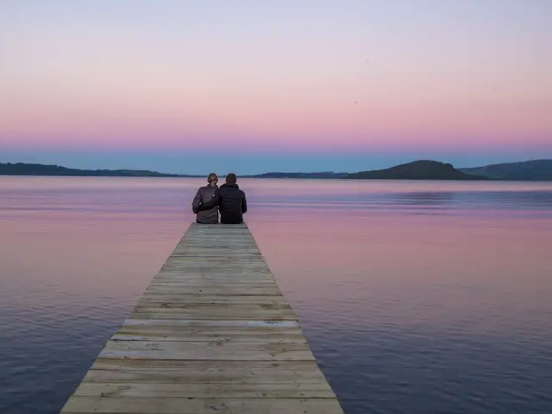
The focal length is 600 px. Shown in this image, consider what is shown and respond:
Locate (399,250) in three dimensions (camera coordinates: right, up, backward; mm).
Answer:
(5638, -2000, -28101)

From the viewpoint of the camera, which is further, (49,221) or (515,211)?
(515,211)

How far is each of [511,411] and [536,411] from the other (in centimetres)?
38

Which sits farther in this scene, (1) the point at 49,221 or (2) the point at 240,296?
(1) the point at 49,221

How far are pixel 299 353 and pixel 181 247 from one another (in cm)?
982

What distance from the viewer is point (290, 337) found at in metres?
7.47

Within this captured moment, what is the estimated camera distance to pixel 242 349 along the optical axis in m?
6.85

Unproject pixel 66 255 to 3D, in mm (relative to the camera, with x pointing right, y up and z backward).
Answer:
(-8733, -2004, -24151)

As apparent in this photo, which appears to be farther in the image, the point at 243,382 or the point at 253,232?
the point at 253,232

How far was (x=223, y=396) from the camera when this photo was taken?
5273mm

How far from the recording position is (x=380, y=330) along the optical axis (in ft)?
43.6

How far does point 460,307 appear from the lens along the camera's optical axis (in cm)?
1609

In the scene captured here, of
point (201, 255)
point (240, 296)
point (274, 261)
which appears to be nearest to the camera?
point (240, 296)

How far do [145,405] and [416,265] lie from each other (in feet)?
64.9

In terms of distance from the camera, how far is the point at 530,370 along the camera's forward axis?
10779 mm

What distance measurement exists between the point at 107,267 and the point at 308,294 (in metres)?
8.16

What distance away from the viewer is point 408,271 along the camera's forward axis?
22178mm

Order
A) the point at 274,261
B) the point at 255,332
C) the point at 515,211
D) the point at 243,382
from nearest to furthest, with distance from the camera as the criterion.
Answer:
the point at 243,382, the point at 255,332, the point at 274,261, the point at 515,211

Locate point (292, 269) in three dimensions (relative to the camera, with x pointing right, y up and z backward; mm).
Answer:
(599, -2327, -22198)

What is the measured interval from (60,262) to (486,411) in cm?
1739

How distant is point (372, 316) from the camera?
48.0ft

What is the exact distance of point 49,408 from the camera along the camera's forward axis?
8281 millimetres

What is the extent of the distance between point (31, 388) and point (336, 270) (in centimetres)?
1441
